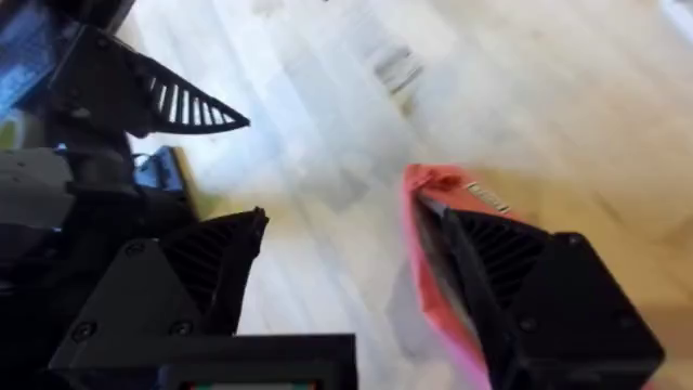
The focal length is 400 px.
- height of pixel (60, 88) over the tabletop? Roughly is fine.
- 270 millimeters
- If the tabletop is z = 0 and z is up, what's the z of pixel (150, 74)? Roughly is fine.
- 243 millimeters
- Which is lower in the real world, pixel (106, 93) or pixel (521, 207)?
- Pixel (521, 207)
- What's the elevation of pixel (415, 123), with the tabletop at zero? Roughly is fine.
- 0 millimeters
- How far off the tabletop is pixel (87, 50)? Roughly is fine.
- 268 millimeters
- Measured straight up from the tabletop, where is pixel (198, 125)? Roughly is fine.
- 209 millimeters
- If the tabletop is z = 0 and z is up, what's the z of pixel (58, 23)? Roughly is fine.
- 274 millimeters
